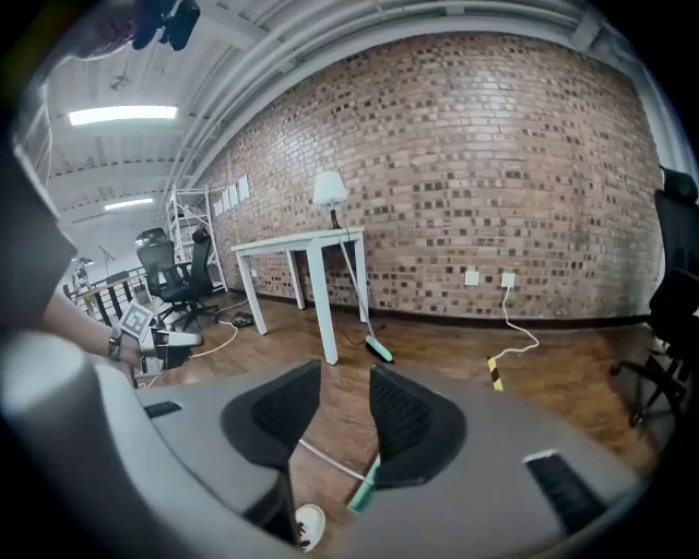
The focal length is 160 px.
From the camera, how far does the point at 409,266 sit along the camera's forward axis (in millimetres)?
1099

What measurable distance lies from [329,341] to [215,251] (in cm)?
270.4

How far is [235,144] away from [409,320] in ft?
9.25

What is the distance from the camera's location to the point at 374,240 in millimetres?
1157

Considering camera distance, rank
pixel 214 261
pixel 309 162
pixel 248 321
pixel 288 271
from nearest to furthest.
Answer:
pixel 309 162 < pixel 248 321 < pixel 288 271 < pixel 214 261

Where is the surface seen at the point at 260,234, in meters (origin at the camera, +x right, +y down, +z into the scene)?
(-1.000, -0.499, 1.689)

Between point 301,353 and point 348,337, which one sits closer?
point 301,353

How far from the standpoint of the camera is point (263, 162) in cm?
137.8

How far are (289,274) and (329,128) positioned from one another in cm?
138.1

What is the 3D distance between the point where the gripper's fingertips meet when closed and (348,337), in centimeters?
108.8

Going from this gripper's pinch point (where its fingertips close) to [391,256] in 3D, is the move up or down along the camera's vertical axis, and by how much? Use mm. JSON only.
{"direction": "up", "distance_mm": 212}

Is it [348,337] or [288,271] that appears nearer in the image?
[348,337]

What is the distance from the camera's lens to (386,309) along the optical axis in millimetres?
1277

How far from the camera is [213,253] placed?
231.2 cm

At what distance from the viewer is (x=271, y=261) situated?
1741mm

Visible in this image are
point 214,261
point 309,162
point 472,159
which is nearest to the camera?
point 472,159

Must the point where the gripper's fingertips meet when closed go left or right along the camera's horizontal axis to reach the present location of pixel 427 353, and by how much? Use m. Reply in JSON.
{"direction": "right", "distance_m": 0.472}

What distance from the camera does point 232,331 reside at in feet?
4.25

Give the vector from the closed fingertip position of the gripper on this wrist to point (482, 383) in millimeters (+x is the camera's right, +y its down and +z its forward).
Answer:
(643, 452, 470)

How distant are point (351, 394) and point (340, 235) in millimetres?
812

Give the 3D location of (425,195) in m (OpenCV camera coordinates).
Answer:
(0.477, -0.517, 0.912)

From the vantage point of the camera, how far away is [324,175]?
852 mm

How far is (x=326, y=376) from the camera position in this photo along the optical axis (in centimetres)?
81.5

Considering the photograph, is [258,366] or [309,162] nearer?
[258,366]

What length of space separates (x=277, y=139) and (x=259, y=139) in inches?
13.13

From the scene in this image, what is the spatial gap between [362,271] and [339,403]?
0.84 metres

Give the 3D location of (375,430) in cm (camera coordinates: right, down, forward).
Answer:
(10.1, 59.4, 49.9)
